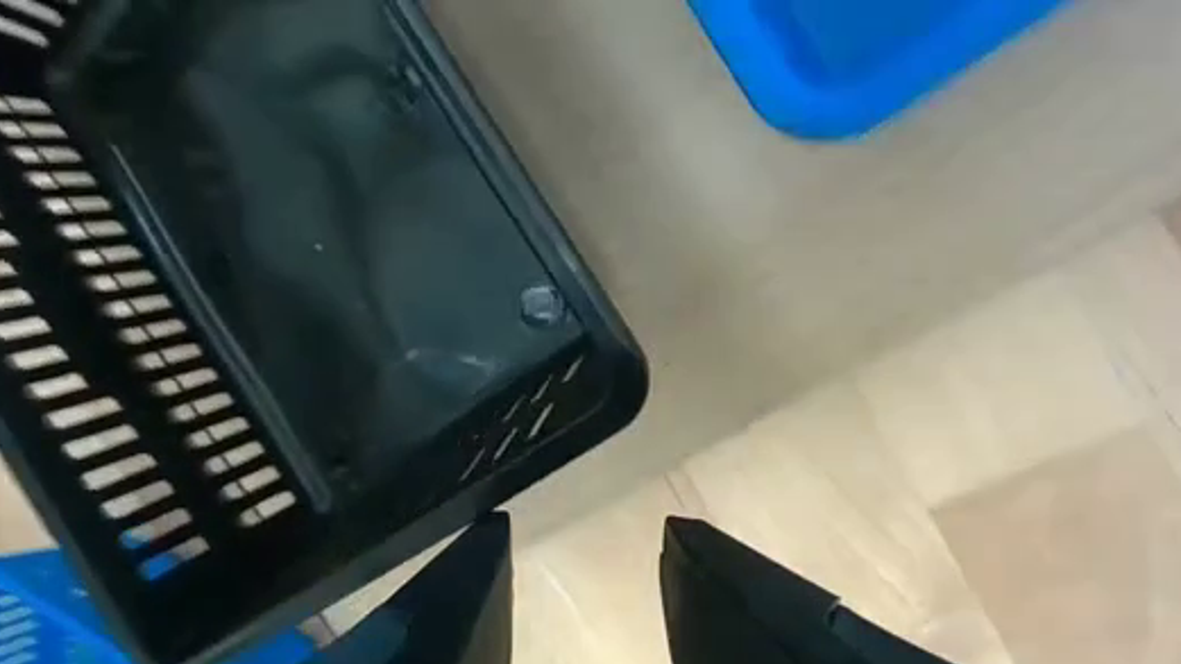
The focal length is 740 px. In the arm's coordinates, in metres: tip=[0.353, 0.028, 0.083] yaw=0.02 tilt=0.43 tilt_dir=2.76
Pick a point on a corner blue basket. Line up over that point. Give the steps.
Corner blue basket: pixel (23, 637)
Going straight down, the gripper lands at: (662, 469)
Offset right in the picture: about -0.207 m
Offset up in the picture: about -0.079 m
Picture right, in the arm's axes = (cos(yaw), sin(yaw)) = (cos(0.02), sin(0.02)) = (1.000, 0.020)
Picture up, in the arm's axes = (-sin(yaw), cos(yaw)) = (-0.020, 1.000)
Move = offset right * picture right + offset up * picture up = -0.207 * (1.000, 0.020) + (-0.079) * (-0.020, 1.000) = (-0.205, -0.083) m
New position = tip + move = (0.353, 0.028) + (-0.205, -0.083) = (0.148, -0.055) m
Length of the move = sqrt((-0.205)^2 + (-0.083)^2) = 0.221 m
Lined up already (within 0.02 m)? 0.221 >= 0.02, so no
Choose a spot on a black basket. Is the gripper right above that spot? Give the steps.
Black basket: pixel (275, 329)
Going straight down, the gripper lands at: (662, 469)
Offset right in the picture: about -0.095 m
Offset up in the picture: about 0.026 m
Picture right, in the arm's axes = (cos(yaw), sin(yaw)) = (cos(0.02), sin(0.02)) = (1.000, 0.020)
Picture up, in the arm's axes = (-sin(yaw), cos(yaw)) = (-0.020, 1.000)
Move = offset right * picture right + offset up * picture up = -0.095 * (1.000, 0.020) + 0.026 * (-0.020, 1.000) = (-0.096, 0.024) m
New position = tip + move = (0.353, 0.028) + (-0.096, 0.024) = (0.257, 0.052) m
Length of the move = sqrt((-0.096)^2 + 0.024^2) = 0.099 m
Lined up (within 0.02 m)? 0.099 >= 0.02, so no
